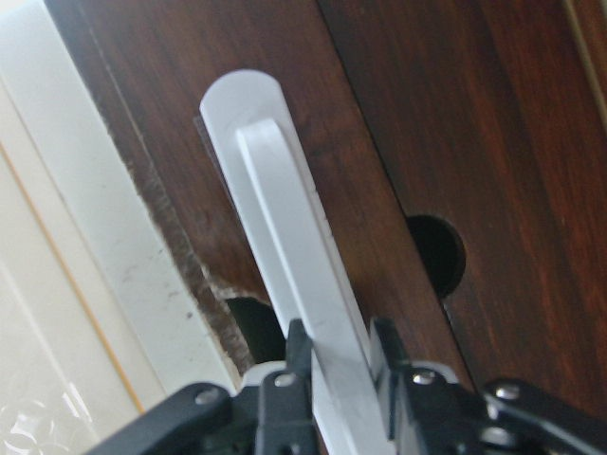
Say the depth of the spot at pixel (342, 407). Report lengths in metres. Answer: 0.151m.
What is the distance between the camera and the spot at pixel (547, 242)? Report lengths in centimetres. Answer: 19.1cm.
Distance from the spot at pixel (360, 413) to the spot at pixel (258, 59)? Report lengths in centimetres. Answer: 13.4cm.
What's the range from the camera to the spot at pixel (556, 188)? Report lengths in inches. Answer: 7.4in.
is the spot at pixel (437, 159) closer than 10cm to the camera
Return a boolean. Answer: False
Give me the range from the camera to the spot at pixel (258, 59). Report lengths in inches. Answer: 6.6in.
